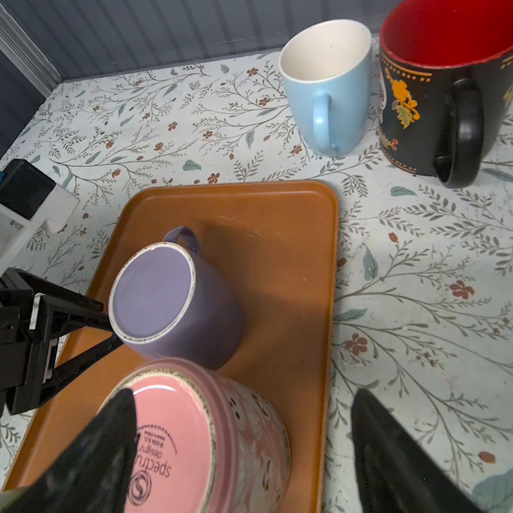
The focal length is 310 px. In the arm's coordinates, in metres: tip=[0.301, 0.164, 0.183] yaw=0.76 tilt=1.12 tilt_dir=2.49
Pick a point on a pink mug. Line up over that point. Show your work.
Pink mug: pixel (180, 438)
Going straight down, the gripper lands at: (316, 440)
Offset right in the image ≈ -0.049 m
Offset up in the image ≈ -0.003 m
Image right, in the arm's axes = (cos(yaw), sin(yaw)) = (cos(0.76), sin(0.76)) = (0.725, 0.689)
Image up, in the arm's axes = (-sin(yaw), cos(yaw)) = (-0.689, 0.725)
Move = offset right * image right + offset up * image up = -0.049 * (0.725, 0.689) + (-0.003) * (-0.689, 0.725) = (-0.033, -0.036) m
New position = tip + move = (0.301, 0.164) + (-0.033, -0.036) = (0.268, 0.128) m
Length of the move = sqrt((-0.033)^2 + (-0.036)^2) = 0.049 m
Lined up before the move (within 0.02 m)? 0.049 >= 0.02, so no
